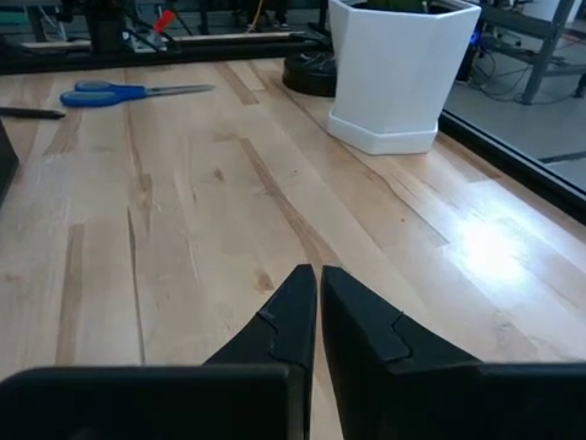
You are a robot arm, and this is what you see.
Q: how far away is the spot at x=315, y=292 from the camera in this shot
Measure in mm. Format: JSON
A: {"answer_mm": 87}
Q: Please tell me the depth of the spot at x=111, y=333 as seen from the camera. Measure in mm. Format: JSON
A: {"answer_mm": 227}
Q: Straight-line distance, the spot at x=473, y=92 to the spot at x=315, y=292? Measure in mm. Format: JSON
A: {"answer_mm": 3094}
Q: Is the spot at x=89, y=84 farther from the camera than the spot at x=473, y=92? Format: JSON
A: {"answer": false}
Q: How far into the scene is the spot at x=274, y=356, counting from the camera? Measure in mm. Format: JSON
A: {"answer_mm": 60}
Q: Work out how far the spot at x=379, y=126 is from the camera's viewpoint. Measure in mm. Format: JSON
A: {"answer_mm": 406}
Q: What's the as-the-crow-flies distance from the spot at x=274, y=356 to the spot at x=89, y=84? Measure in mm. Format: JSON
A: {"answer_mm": 569}
